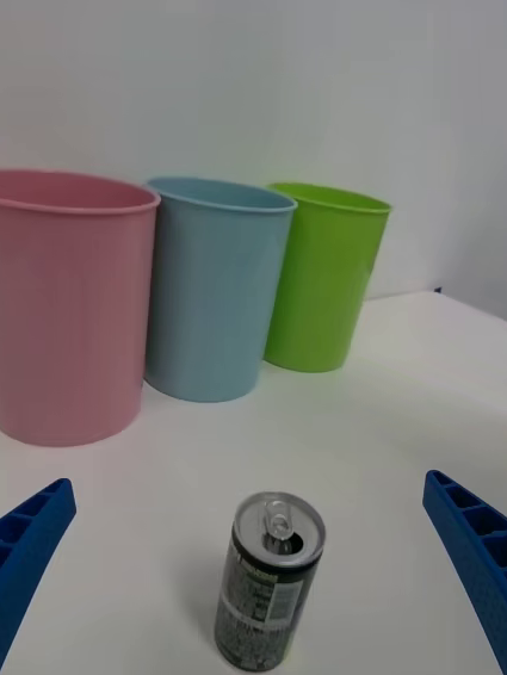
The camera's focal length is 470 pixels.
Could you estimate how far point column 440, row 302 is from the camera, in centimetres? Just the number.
99.4
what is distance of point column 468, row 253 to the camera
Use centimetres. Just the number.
108.6
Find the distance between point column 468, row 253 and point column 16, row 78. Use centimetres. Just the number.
96.7
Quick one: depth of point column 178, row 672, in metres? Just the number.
0.273
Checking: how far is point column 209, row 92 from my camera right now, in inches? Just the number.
21.5
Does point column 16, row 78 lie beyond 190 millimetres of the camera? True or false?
true
